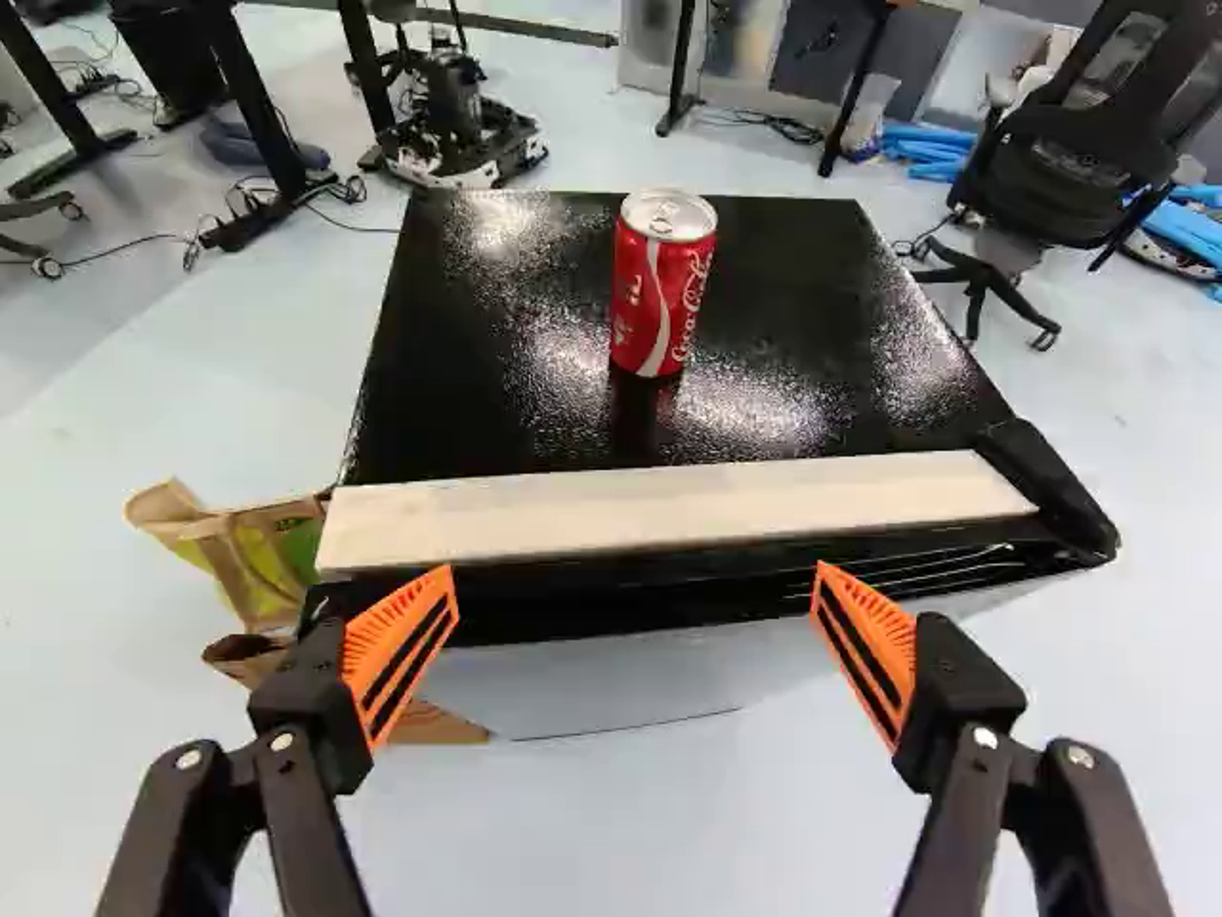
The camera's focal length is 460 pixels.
Question: Hey, how wide's the red can at [663, 228]? Report lengths in centimeters. Round it.
Answer: 6 centimeters

